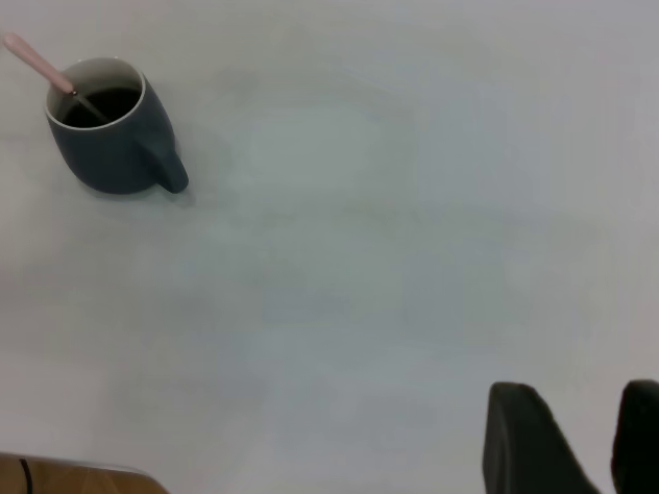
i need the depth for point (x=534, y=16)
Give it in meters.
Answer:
0.678m
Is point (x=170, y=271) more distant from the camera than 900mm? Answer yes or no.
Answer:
No
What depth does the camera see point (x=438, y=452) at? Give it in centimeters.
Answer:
46.2cm
